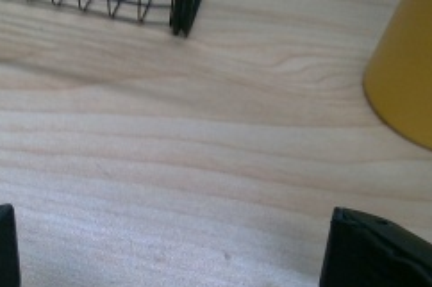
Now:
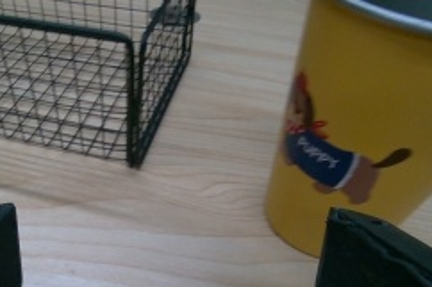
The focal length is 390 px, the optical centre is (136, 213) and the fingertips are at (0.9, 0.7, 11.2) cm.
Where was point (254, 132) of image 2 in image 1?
out of view
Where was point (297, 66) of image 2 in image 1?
out of view
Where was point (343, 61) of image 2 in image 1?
out of view
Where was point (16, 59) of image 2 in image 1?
out of view
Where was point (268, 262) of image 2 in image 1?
[377, 161]
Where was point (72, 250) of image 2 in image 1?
[104, 144]
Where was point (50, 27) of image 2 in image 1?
out of view
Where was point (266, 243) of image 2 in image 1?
[371, 134]
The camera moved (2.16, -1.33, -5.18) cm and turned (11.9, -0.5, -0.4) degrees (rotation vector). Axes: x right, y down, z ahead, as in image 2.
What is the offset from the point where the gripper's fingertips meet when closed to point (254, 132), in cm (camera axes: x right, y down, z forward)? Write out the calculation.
Same point in image 1: out of view, so can't triangulate
Depth ≈ 25.2 cm
Right of the camera = (x - centre x) × depth / focal length = (254 - 136) × 25.2 / 390 = 7.6 cm
Down from the camera = (y - centre y) × depth / focal length = (132 - 213) × 25.2 / 390 = -5.2 cm
Offset = (right, down, depth) - fingertips = (7.6, -5.2, 25.2) - (0.9, 0.7, 11.2) = (6.7, -5.9, 14.0) cm
Between the fingers? no
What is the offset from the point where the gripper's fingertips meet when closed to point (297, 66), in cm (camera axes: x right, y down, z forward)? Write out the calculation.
Same point in image 1: out of view, so can't triangulate
Depth ≈ 14.8 cm
Right of the camera = (x - centre x) × depth / focal length = (297 - 136) × 14.8 / 390 = 6.1 cm
Down from the camera = (y - centre y) × depth / focal length = (66 - 213) × 14.8 / 390 = -5.6 cm
Offset = (right, down, depth) - fingertips = (6.1, -5.6, 14.8) - (0.9, 0.7, 11.2) = (5.2, -6.3, 3.6) cm
Between the fingers? no
